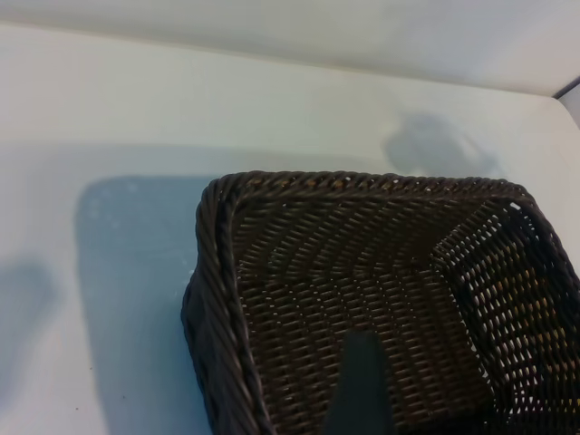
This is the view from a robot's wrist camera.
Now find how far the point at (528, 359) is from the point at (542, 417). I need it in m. 0.037 m.
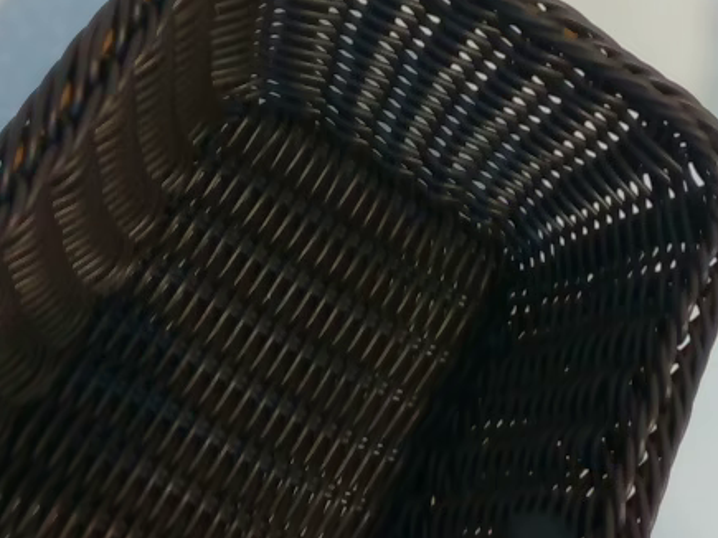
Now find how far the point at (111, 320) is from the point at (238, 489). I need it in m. 0.066 m.
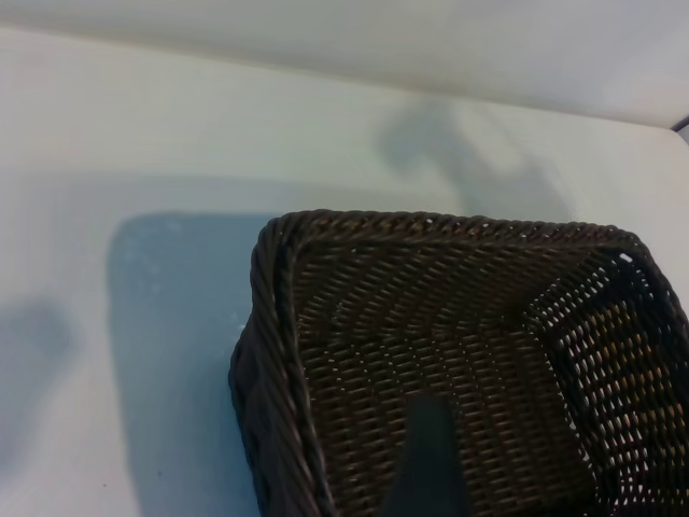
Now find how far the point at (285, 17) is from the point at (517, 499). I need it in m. 0.314 m.
